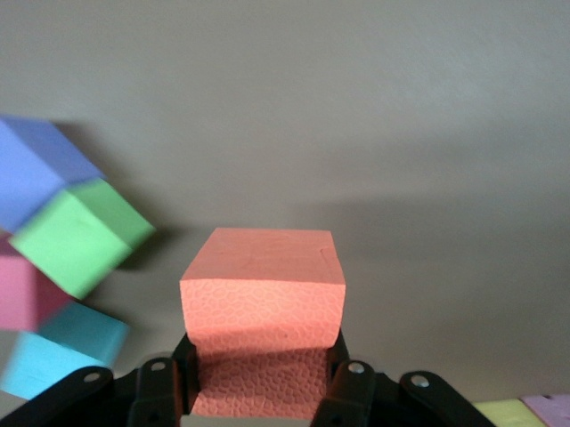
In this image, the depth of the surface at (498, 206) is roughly 330mm.
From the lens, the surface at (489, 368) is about 369mm away.
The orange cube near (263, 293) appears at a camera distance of 123mm.
